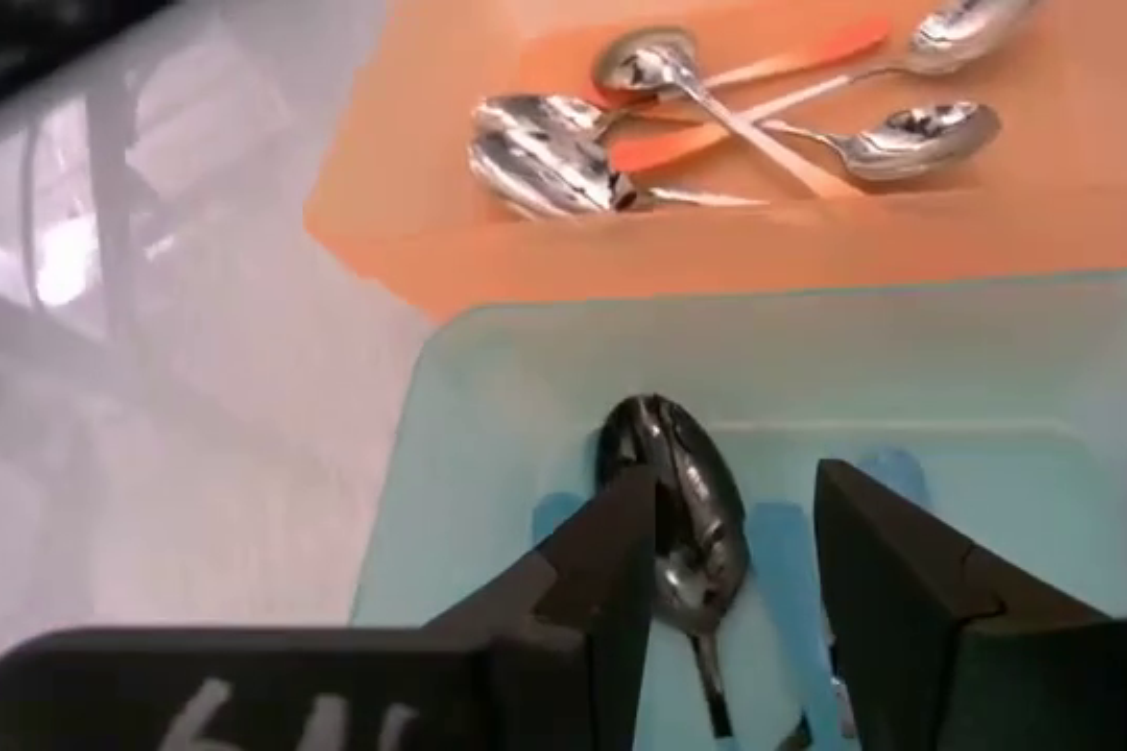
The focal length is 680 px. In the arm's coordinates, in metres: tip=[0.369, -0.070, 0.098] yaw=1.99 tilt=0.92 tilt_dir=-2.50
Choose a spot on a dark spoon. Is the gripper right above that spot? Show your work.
Dark spoon: at (685, 520)
Spot straight below the gripper: (794, 614)
Error right in the picture ≈ -0.026 m
Error up in the picture ≈ 0.023 m
Picture right, in the arm's axes = (cos(yaw), sin(yaw)) = (cos(1.99), sin(1.99)) = (-0.407, 0.913)
Picture up, in the arm's axes = (-sin(yaw), cos(yaw)) = (-0.913, -0.407)
Move = error right × picture right + error up × picture up = -0.026 × (-0.407, 0.913) + 0.023 × (-0.913, -0.407) = (-0.010, -0.033) m
Goal = tip + move = (0.369, -0.070) + (-0.010, -0.033) = (0.359, -0.103) m
Length of the move = √((-0.010)² + (-0.033)²) = 0.034 m
Lined up (within 0.02 m)? 0.034 ≥ 0.02, so no
